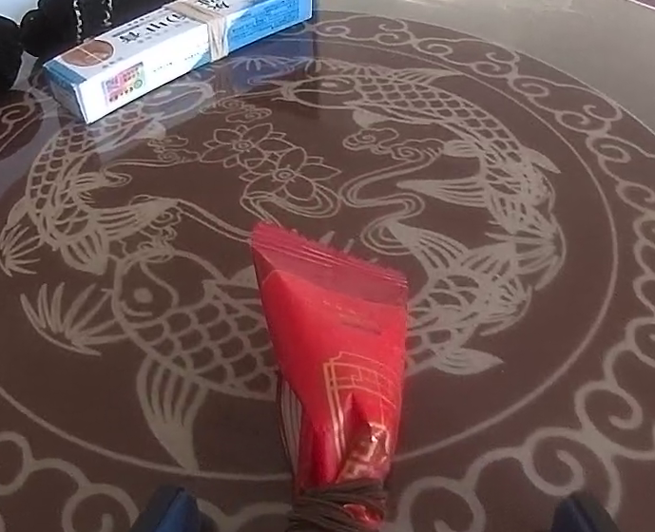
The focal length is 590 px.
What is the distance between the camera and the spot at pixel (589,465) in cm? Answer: 12.5 centimetres
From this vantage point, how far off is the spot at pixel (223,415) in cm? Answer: 14.0 centimetres
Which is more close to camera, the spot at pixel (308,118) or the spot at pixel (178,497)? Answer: The spot at pixel (178,497)
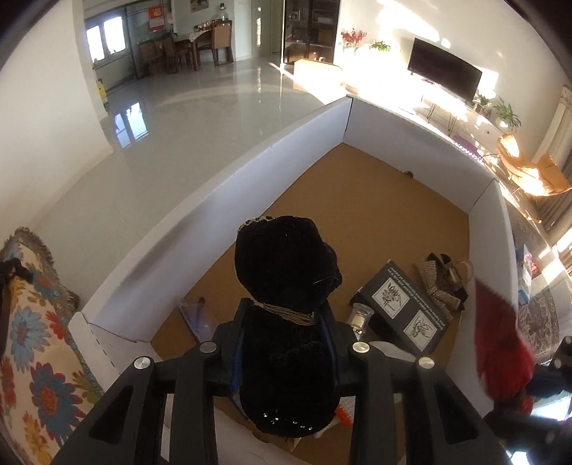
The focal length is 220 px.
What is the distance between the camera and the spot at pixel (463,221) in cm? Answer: 31.4 centimetres
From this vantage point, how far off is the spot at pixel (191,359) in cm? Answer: 7.0 centimetres
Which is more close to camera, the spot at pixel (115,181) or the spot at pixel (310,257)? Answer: The spot at pixel (310,257)
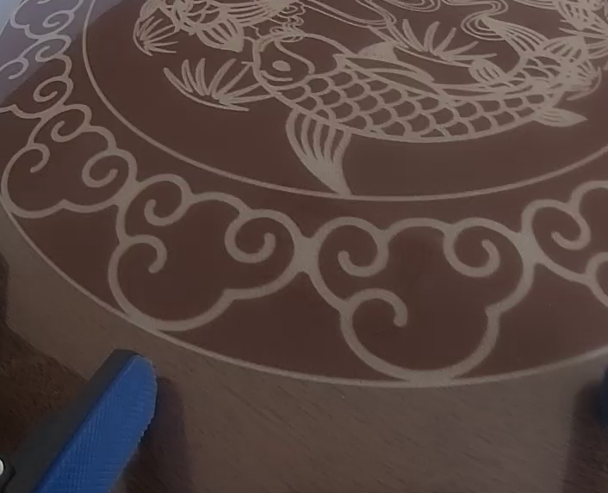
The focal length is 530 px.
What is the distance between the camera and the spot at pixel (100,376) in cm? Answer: 10.2 centimetres
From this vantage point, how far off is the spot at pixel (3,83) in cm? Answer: 19.6 centimetres
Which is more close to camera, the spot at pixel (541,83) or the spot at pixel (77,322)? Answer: The spot at pixel (77,322)
